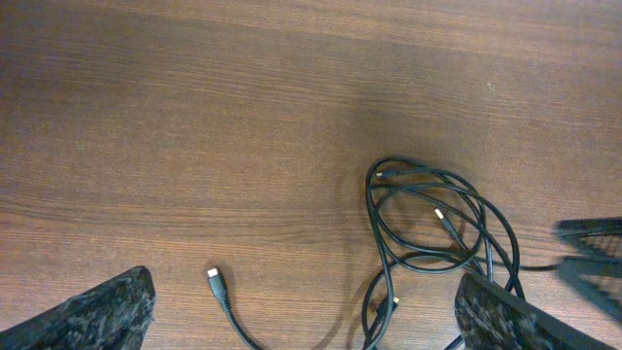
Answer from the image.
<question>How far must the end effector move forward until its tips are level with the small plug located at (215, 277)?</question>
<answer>0.180m</answer>
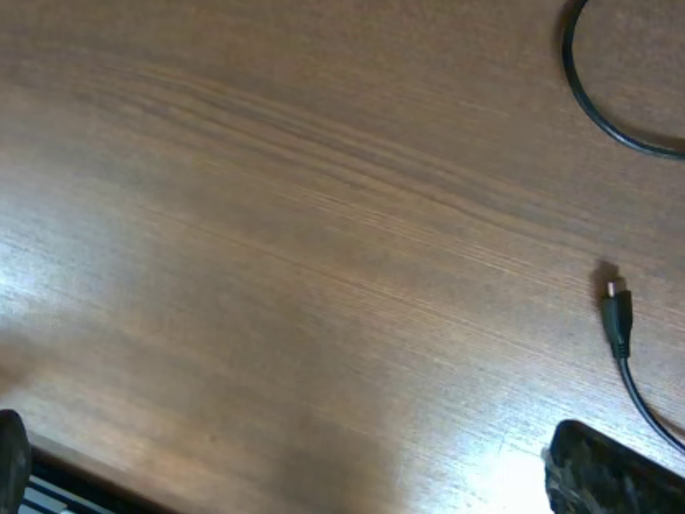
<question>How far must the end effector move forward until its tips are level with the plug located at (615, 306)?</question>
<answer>0.225m</answer>
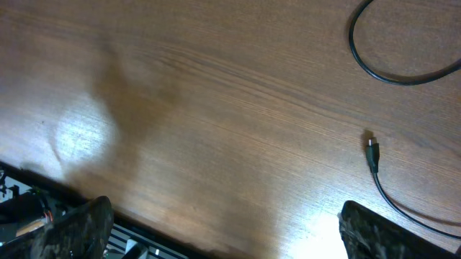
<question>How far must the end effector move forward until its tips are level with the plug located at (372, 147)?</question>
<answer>0.226m</answer>
